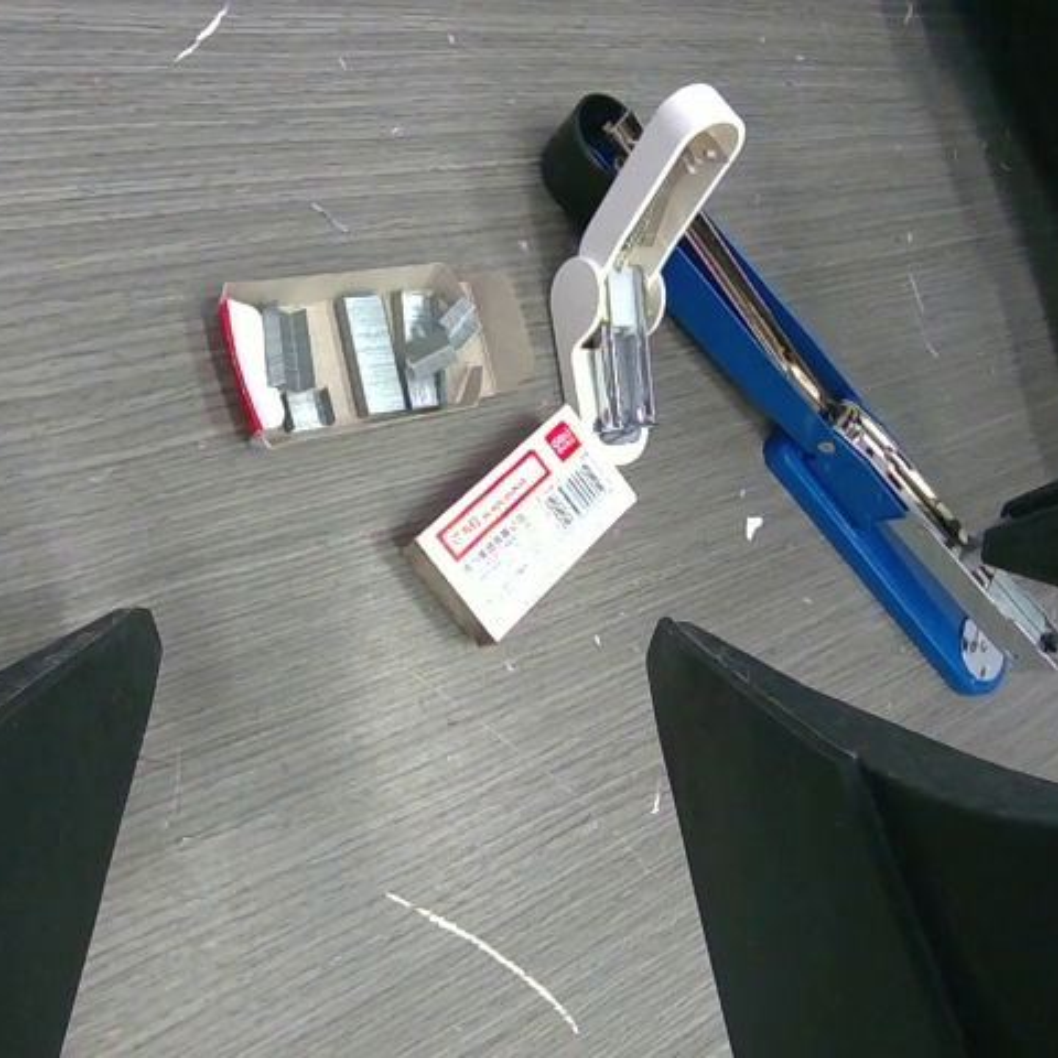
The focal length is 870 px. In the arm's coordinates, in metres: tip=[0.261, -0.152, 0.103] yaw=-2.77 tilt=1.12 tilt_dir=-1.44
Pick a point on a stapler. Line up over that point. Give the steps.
Stapler: pixel (977, 627)
Spot straight below the gripper: (254, 651)
Error right in the picture ~ 0.291 m
Error up in the picture ~ 0.017 m
Picture right, in the arm's axes = (cos(yaw), sin(yaw)) = (cos(-2.77), sin(-2.77)) = (-0.932, -0.363)
Picture up, in the arm's axes = (-sin(yaw), cos(yaw)) = (0.363, -0.932)
Move = error right * picture right + error up * picture up = 0.291 * (-0.932, -0.363) + 0.017 * (0.363, -0.932) = (-0.265, -0.121) m
New position = tip + move = (0.261, -0.152) + (-0.265, -0.121) = (-0.004, -0.273) m
Distance to move = sqrt((-0.265)**2 + (-0.121)**2) = 0.291 m
Lined up to begin with (within 0.02 m)? 0.291 >= 0.02, so no
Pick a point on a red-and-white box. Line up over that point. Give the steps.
Red-and-white box: pixel (541, 508)
Spot straight below the gripper: (254, 651)
Error right in the picture ~ 0.079 m
Error up in the picture ~ 0.043 m
Picture right, in the arm's axes = (cos(yaw), sin(yaw)) = (cos(-2.77), sin(-2.77)) = (-0.932, -0.363)
Picture up, in the arm's axes = (-sin(yaw), cos(yaw)) = (0.363, -0.932)
Move = error right * picture right + error up * picture up = 0.079 * (-0.932, -0.363) + 0.043 * (0.363, -0.932) = (-0.058, -0.069) m
New position = tip + move = (0.261, -0.152) + (-0.058, -0.069) = (0.203, -0.221) m
Distance to move = sqrt((-0.058)**2 + (-0.069)**2) = 0.090 m
Lined up to begin with (within 0.02 m)? 0.090 >= 0.02, so no
